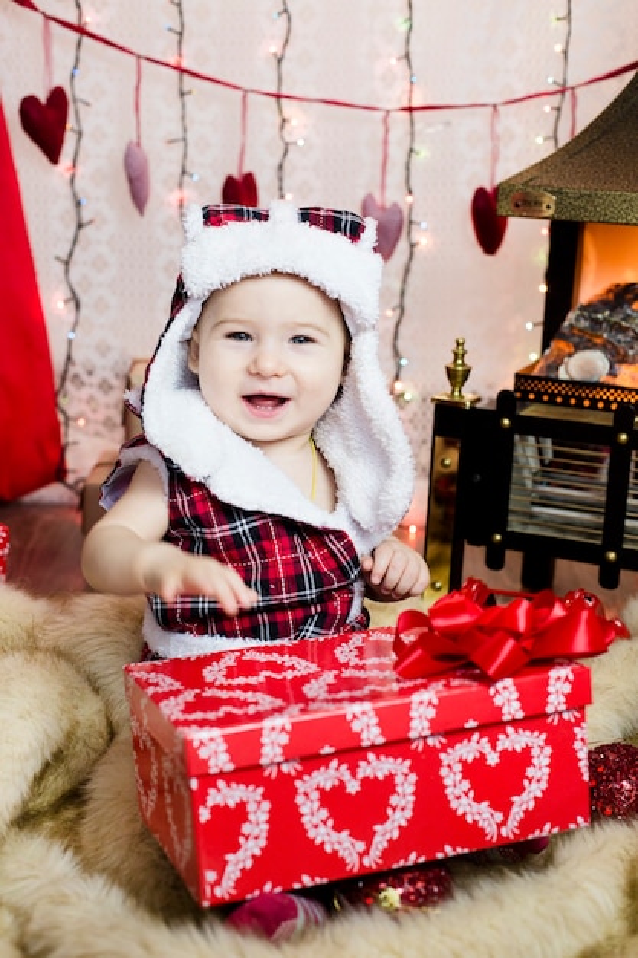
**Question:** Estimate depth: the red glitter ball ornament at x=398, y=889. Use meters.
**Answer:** 1.095 m

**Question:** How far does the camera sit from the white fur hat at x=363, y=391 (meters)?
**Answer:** 1.315 m

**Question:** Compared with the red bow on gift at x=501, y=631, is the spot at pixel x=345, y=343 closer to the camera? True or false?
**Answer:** False

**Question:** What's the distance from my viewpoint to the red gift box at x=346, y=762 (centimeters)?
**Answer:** 105.9 cm

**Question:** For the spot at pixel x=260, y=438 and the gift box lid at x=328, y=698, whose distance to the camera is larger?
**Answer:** The spot at pixel x=260, y=438

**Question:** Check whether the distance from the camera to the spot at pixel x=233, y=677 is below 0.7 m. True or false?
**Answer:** False

